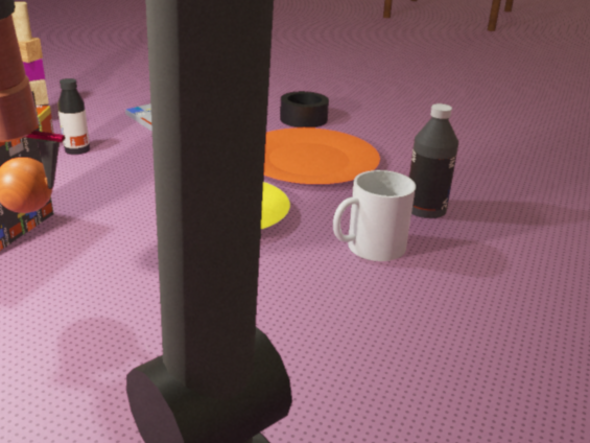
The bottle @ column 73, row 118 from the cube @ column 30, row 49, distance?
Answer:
Between the bottle @ column 73, row 118 and the cube @ column 30, row 49, the distance is 21.5 centimetres.
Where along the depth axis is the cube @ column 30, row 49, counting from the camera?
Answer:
In camera coordinates, the cube @ column 30, row 49 has a depth of 128.8 centimetres.
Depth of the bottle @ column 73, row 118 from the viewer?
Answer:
The depth of the bottle @ column 73, row 118 is 119.5 centimetres.
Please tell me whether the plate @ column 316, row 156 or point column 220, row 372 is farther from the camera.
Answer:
Of the two, the plate @ column 316, row 156 and point column 220, row 372, the farther is the plate @ column 316, row 156.
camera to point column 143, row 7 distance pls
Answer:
The depth of point column 143, row 7 is 241.3 centimetres.
